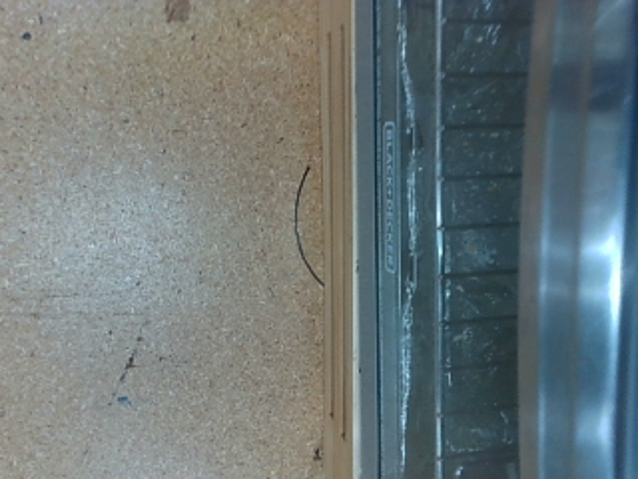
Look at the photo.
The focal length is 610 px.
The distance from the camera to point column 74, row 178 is 31.3 cm.
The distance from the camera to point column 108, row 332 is 33.1 cm.
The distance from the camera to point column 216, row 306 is 34.2 cm.
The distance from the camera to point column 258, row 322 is 35.0 cm.
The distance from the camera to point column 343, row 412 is 32.4 cm.
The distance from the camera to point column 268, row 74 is 32.8 cm.
